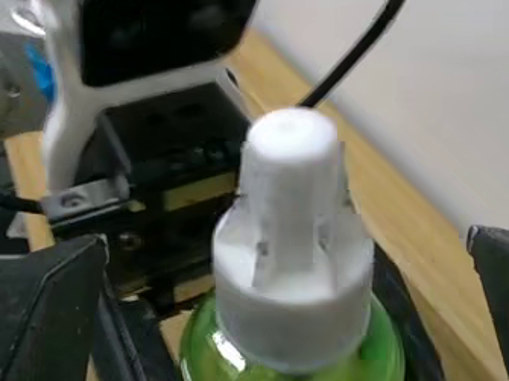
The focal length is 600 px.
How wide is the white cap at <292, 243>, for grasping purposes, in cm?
2.5
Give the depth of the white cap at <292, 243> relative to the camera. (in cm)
8.8
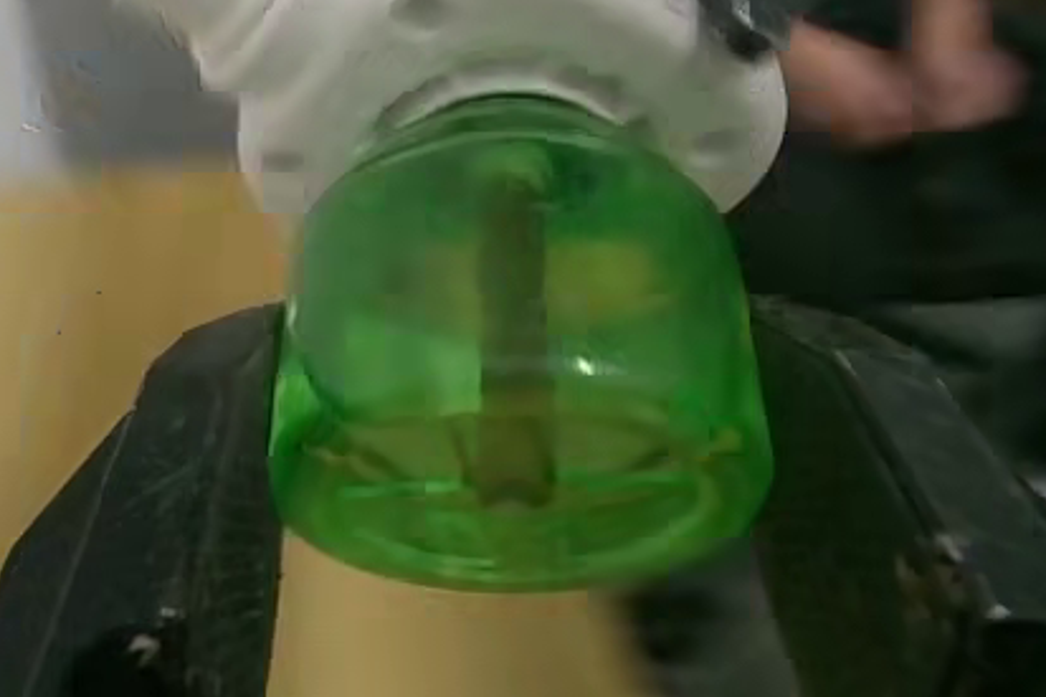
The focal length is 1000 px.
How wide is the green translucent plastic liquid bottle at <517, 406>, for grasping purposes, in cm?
3.9
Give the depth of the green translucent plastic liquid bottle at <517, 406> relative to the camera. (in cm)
7.4
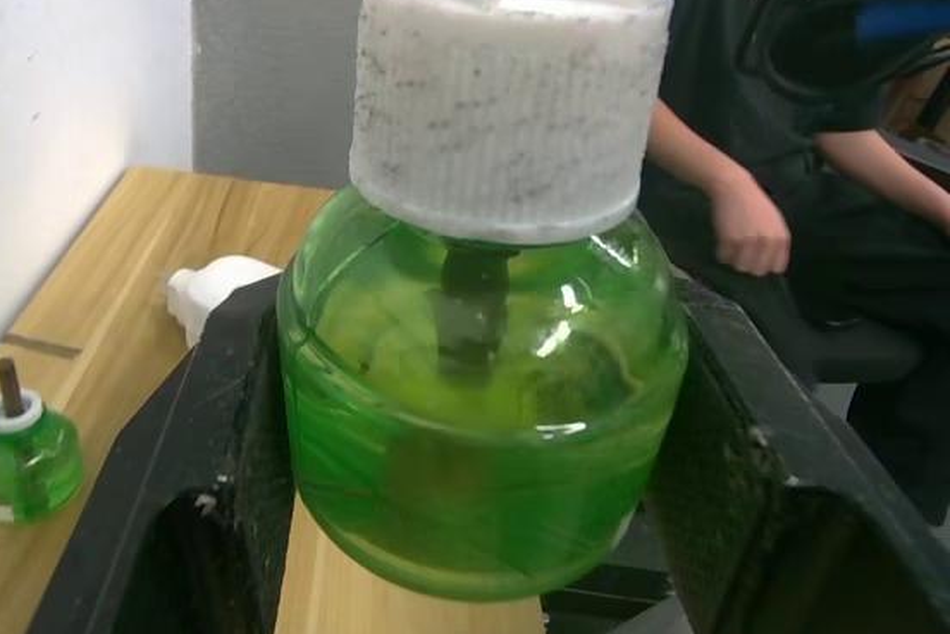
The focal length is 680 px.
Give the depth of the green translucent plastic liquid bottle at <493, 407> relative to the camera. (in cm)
6.2
